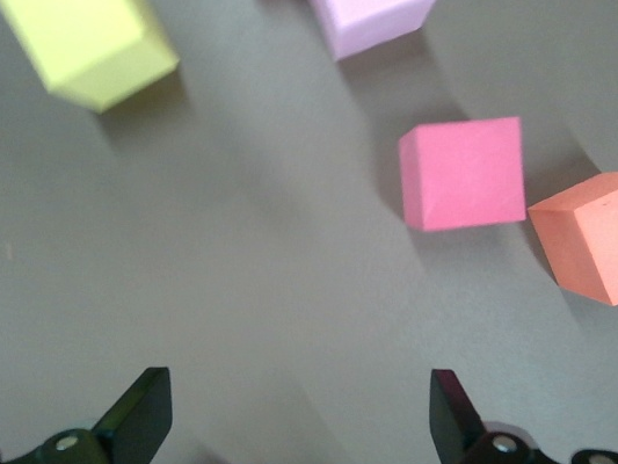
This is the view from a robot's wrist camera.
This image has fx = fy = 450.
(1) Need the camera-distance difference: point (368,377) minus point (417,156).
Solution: It's 67 mm farther away.
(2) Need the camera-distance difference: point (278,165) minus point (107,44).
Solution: It's 61 mm farther away.
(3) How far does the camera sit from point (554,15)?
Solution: 299 mm from the camera.
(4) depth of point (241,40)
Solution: Estimated at 308 mm.
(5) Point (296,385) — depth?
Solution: Around 323 mm.
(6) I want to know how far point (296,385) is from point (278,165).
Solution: I'd say 157 mm.
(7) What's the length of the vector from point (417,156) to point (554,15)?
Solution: 158 mm or so.
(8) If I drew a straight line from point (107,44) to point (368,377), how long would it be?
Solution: Looks like 268 mm.
